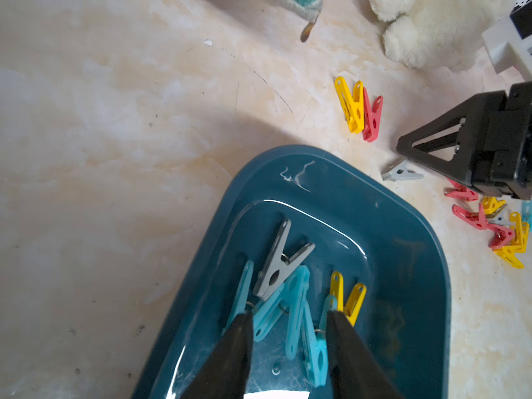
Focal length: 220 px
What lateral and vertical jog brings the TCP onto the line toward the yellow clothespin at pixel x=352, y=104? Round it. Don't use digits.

right: six centimetres, then up: six centimetres

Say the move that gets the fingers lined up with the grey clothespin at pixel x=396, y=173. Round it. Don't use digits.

right: eleven centimetres, then up: zero centimetres

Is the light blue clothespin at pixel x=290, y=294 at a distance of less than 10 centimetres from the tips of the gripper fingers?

yes

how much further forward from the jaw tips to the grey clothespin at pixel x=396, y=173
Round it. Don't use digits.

sixteen centimetres

